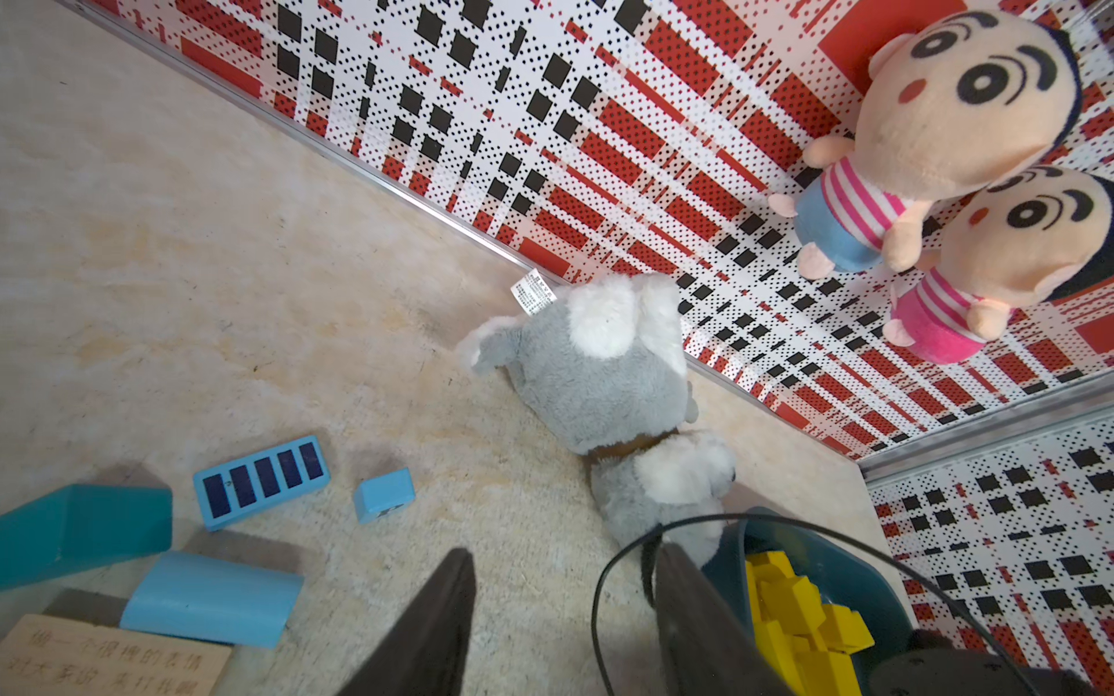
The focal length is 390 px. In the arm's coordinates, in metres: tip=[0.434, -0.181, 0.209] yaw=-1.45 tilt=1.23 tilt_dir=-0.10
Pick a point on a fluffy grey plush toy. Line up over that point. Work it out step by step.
Fluffy grey plush toy: at (593, 358)
Going straight down, the gripper lands at: (379, 640)
Offset right in the image ~ 0.086 m
Offset up in the image ~ 0.158 m
Image right, in the arm's axes = (cos(yaw), sin(yaw)) = (cos(-1.45), sin(-1.45)) = (0.121, -0.993)
Image up, in the arm's axes = (-sin(yaw), cos(yaw)) = (0.993, 0.121)
Move = offset right * image right + offset up * image up = 0.086 * (0.121, -0.993) + 0.158 * (0.993, 0.121) = (0.167, -0.066) m
Goal = tip + move = (0.434, -0.181) + (0.167, -0.066) = (0.601, -0.247) m
Length of the move = sqrt(0.167**2 + (-0.066)**2) = 0.180 m
Lined up already (within 0.02 m)? 0.180 >= 0.02, so no
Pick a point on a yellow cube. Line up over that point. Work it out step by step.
Yellow cube: at (845, 631)
Going straight down, the gripper lands at: (379, 640)
Offset right in the image ~ 0.372 m
Offset up in the image ~ 0.016 m
Image right, in the arm's axes = (cos(yaw), sin(yaw)) = (cos(-1.45), sin(-1.45)) = (0.121, -0.993)
Image up, in the arm's axes = (-sin(yaw), cos(yaw)) = (0.993, 0.121)
Move = offset right * image right + offset up * image up = 0.372 * (0.121, -0.993) + 0.016 * (0.993, 0.121) = (0.061, -0.367) m
Goal = tip + move = (0.434, -0.181) + (0.061, -0.367) = (0.495, -0.548) m
Length of the move = sqrt(0.061**2 + (-0.367)**2) = 0.372 m
Lined up already (within 0.02 m)? 0.372 >= 0.02, so no
